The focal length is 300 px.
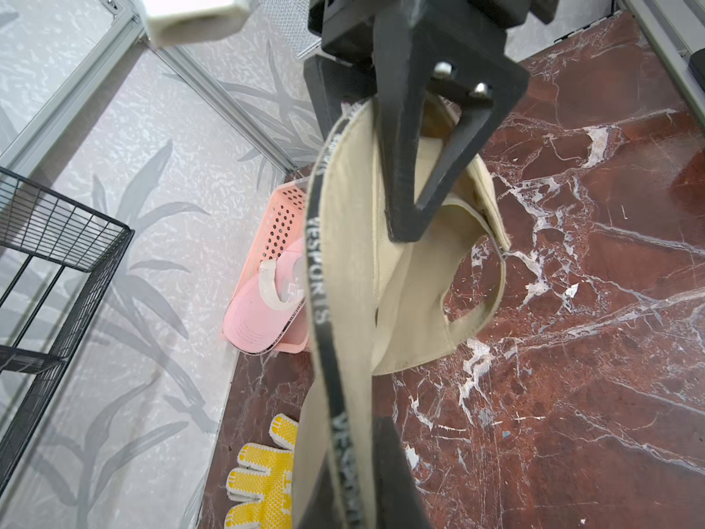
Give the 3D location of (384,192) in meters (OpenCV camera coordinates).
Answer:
(0.013, -0.028, 0.121)

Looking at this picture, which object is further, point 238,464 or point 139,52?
point 139,52

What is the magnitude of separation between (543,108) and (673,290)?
0.29 metres

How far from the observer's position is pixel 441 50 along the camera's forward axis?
9.9 cm

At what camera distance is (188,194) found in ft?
2.01

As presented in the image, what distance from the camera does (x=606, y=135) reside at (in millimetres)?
359

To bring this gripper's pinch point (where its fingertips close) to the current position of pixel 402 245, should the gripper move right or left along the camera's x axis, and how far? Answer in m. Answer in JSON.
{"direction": "right", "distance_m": 0.020}

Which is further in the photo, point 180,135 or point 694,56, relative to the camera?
point 180,135

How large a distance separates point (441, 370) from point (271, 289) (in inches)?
12.05

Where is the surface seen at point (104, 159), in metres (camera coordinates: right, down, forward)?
(-0.410, -0.163, 0.509)

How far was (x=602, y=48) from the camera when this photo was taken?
0.41m

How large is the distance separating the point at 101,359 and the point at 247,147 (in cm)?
51.9

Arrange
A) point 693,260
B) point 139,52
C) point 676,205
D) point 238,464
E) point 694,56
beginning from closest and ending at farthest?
point 693,260
point 676,205
point 694,56
point 238,464
point 139,52

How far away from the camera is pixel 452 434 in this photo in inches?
12.73

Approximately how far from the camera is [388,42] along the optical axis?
99 mm

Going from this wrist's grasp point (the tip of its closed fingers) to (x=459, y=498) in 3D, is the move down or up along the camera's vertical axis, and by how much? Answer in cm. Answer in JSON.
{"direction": "down", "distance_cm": 17.1}

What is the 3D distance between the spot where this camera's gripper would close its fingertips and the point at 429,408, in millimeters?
289

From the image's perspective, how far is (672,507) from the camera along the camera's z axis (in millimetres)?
218

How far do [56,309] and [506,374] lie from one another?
1.885 ft

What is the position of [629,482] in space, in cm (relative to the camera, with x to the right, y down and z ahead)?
(22.8, 16.8, 23.5)

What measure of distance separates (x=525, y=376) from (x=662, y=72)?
391 millimetres

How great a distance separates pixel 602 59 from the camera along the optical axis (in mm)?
403

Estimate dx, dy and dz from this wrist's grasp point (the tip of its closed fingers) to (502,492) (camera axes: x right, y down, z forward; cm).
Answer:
(14.0, 15.4, 18.4)

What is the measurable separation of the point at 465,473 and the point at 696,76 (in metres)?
0.49

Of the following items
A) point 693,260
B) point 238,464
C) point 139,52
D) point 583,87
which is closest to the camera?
point 693,260

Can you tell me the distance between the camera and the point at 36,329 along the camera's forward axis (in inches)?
15.64

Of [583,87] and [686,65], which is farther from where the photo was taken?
[583,87]
